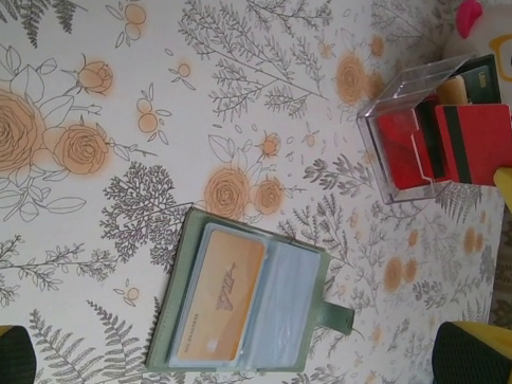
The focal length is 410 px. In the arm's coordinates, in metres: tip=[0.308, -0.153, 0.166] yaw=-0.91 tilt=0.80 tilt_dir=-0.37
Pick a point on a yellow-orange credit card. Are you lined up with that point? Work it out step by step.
Yellow-orange credit card: at (234, 257)
Where the gripper would land, going straight down: (33, 246)
Offset right in the picture ≈ 0.126 m
Offset up in the picture ≈ -0.025 m
Picture right, in the arm's axes = (cos(yaw), sin(yaw)) = (cos(-0.91), sin(-0.91)) = (0.614, -0.790)
Picture up, in the arm's axes = (-sin(yaw), cos(yaw)) = (0.790, 0.614)
Move = offset right × picture right + offset up × picture up = 0.126 × (0.614, -0.790) + (-0.025) × (0.790, 0.614) = (0.058, -0.115) m
Target = tip + move = (0.308, -0.153) + (0.058, -0.115) = (0.366, -0.268) m
Distance to move = √(0.058² + (-0.115)²) = 0.129 m
Lined up (within 0.02 m)? 0.129 ≥ 0.02, so no
